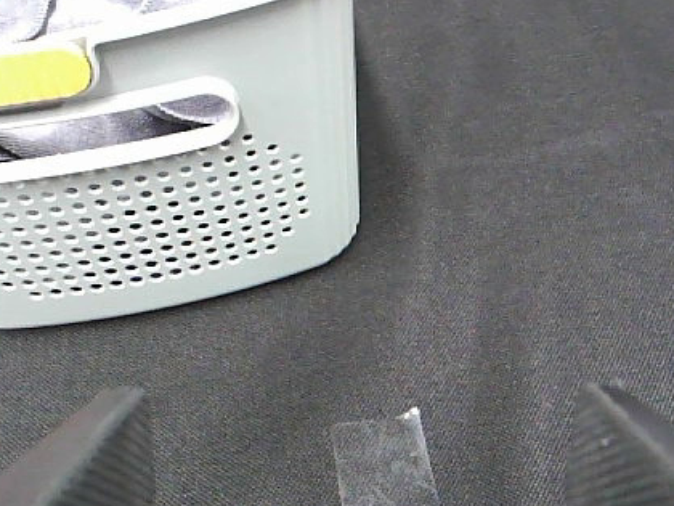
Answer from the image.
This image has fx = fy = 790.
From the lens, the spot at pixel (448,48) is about 22.8 in away.
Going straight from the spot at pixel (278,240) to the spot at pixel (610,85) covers 10.8 in.
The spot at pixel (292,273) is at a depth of 17.6 in.
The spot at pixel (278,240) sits 16.5 in from the camera.
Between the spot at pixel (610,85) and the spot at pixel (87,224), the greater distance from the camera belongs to the spot at pixel (610,85).
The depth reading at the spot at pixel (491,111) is 20.9 in.
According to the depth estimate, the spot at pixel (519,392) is 15.6 in from the camera.
